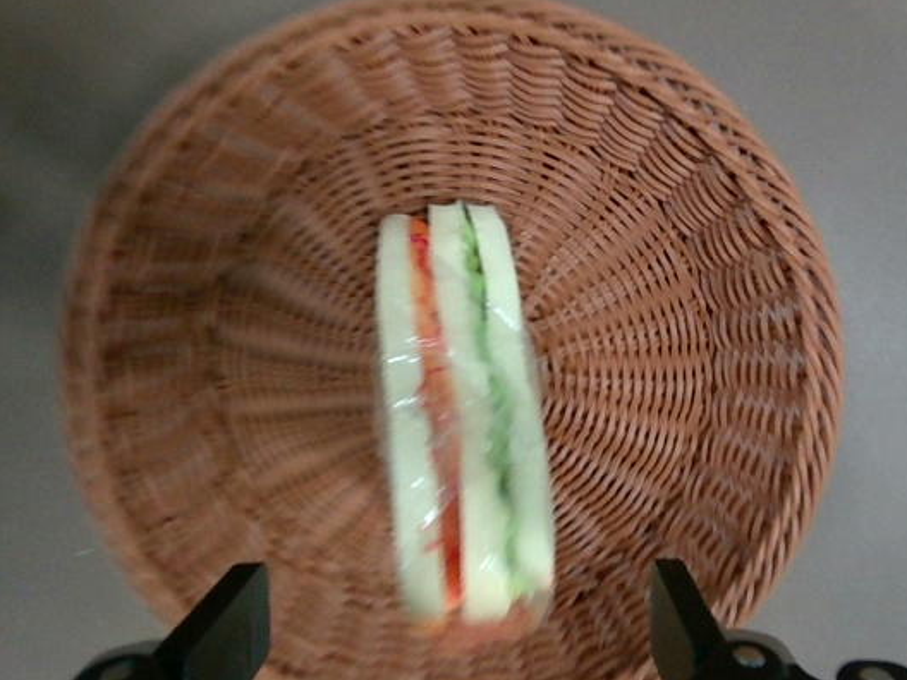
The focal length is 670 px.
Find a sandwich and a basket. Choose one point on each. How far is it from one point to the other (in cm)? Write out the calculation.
Sandwich: at (466, 419), depth: about 22.4 cm
Basket: at (686, 280), depth: about 27.8 cm
Gap in the image plane: about 9.8 cm
Depth gap = 27.8 - 22.4 = 5.4 cm
Straight-line distance = sqrt(gap in the image plane^2 + depth gap^2) = sqrt(9.8^2 + 5.4^2) = 11.2 cm
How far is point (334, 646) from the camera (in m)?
0.268
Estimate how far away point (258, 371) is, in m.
0.278
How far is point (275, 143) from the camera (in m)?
0.252
